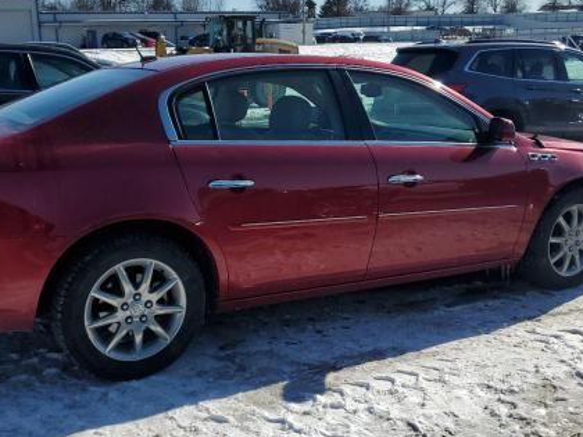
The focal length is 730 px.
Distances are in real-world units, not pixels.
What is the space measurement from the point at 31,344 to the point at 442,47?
763cm

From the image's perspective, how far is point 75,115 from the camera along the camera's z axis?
3441mm

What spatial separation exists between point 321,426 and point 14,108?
235cm

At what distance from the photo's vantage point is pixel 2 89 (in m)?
7.29

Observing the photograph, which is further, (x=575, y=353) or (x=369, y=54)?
(x=369, y=54)

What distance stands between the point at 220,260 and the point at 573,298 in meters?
2.57

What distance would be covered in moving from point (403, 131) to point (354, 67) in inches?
18.4

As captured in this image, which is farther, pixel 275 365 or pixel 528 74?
pixel 528 74

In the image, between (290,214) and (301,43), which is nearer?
(290,214)

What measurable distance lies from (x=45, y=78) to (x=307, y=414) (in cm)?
572

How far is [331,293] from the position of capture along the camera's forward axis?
4.09m

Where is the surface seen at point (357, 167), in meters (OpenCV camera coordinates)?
(0.35, -0.28, 4.00)

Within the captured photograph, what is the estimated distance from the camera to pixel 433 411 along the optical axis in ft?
11.0

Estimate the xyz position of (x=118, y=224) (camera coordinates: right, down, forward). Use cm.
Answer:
(-81, 3, 337)

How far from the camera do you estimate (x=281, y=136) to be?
389 centimetres

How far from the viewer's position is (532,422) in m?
3.29

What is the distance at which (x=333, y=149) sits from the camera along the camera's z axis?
3969 mm

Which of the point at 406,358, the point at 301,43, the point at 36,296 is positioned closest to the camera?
the point at 36,296

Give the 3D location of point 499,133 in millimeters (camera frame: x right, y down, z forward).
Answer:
(1251, -511, 4570)

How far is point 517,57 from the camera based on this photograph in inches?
398

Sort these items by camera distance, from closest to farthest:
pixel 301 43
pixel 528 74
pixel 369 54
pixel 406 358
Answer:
1. pixel 406 358
2. pixel 528 74
3. pixel 369 54
4. pixel 301 43

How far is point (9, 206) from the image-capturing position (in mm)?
3111

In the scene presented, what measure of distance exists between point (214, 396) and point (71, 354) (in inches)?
27.8
